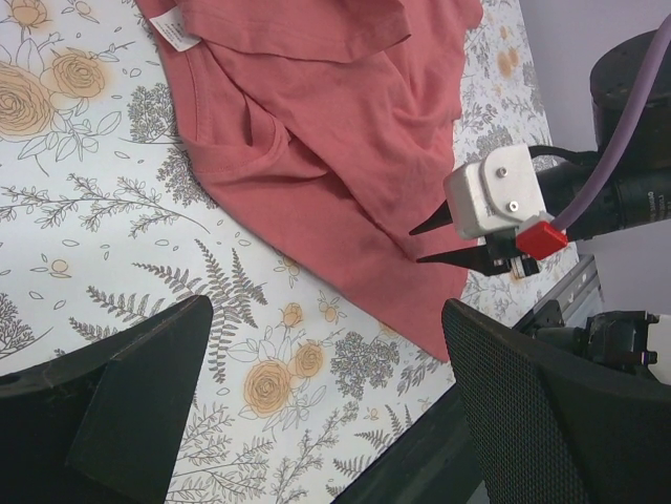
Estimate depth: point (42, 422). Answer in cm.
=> 6.3 cm
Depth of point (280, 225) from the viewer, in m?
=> 0.317 m
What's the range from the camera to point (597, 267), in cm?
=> 75.0 cm
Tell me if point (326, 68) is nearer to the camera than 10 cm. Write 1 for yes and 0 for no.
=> 0
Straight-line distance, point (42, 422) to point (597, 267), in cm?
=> 87.4 cm
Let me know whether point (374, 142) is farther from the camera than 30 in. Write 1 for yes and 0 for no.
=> 0
